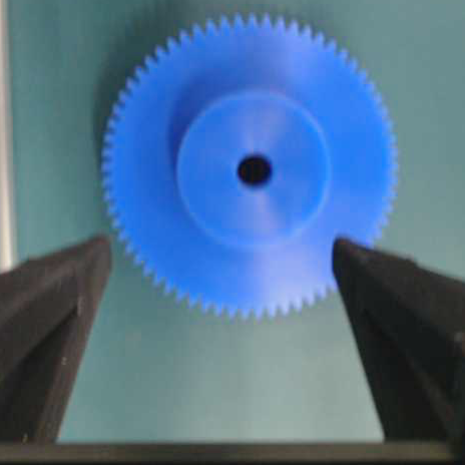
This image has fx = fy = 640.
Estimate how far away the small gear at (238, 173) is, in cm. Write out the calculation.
Physical span ≈ 9.2 cm
Opposite edges: (147, 274), (346, 54)
Span in the image = √((346 - 147)² + (274 - 54)²) = 297 px
Distance from the camera = focal length × physical span / span in the image = 640 × 9.2 / 297 = 19.8 cm
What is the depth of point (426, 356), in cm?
10.6
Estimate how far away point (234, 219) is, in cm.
19.0
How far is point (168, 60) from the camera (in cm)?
19.2
